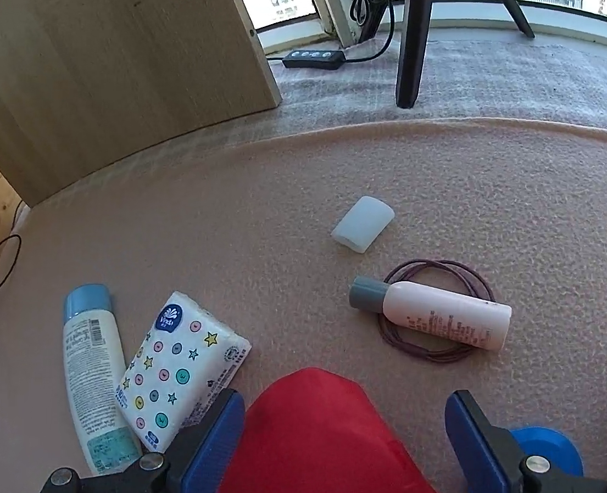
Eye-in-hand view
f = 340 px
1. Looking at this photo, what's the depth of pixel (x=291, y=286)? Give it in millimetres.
182 millimetres.
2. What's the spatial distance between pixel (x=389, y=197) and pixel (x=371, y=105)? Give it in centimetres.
9.9 centimetres.
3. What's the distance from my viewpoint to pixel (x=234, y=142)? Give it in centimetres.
28.1 centimetres.
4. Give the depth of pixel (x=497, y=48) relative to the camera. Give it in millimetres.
246 millimetres.
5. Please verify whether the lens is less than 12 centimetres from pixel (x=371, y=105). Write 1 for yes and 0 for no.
0
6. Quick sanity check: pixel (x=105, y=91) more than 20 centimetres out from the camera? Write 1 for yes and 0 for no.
1
